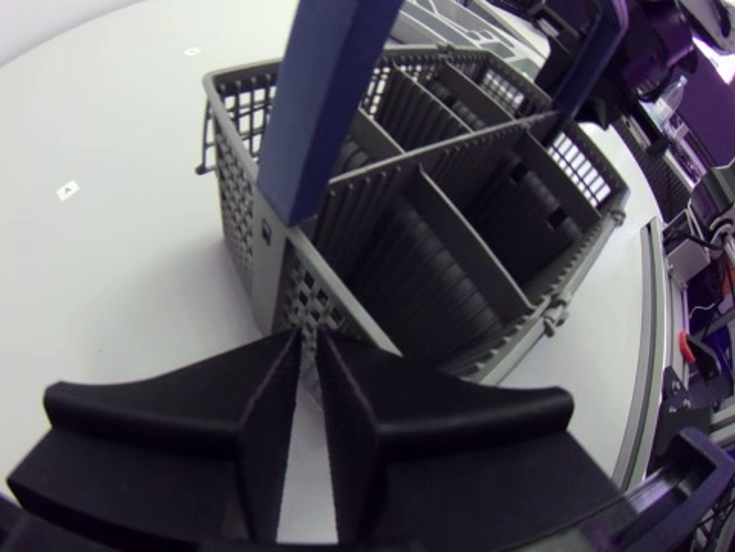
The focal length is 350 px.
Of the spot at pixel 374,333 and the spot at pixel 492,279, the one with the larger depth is the spot at pixel 492,279.
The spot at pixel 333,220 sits 141 millimeters from the camera.
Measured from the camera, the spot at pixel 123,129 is 226 millimeters away.
